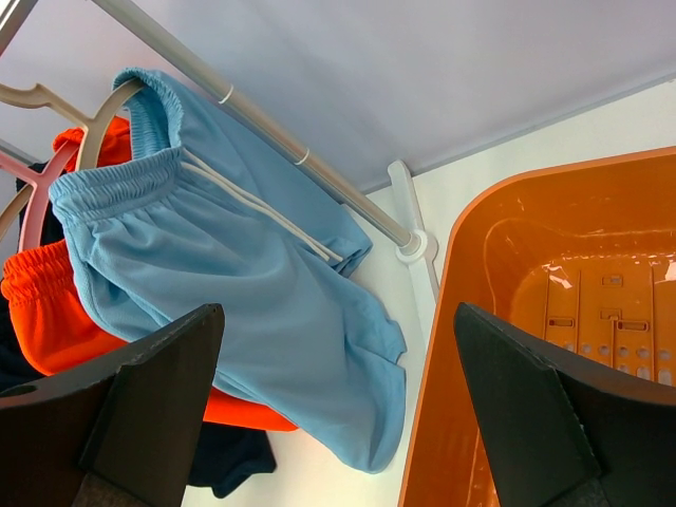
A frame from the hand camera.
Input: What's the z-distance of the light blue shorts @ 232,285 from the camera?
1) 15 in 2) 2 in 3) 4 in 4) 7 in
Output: 1) 15 in
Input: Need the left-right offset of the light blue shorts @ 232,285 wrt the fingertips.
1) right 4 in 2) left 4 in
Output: 2) left 4 in
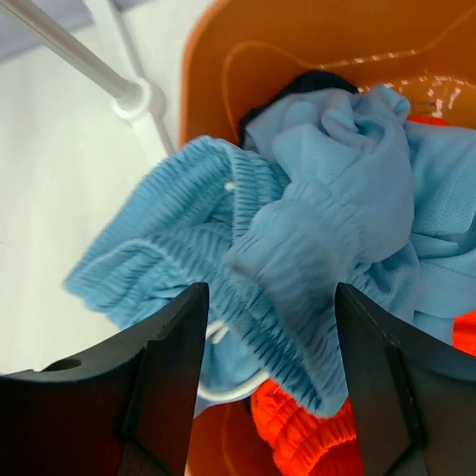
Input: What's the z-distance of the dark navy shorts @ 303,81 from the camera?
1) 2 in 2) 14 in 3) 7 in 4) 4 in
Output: 2) 14 in
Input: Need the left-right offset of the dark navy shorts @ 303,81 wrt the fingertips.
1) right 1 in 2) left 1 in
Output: 1) right 1 in
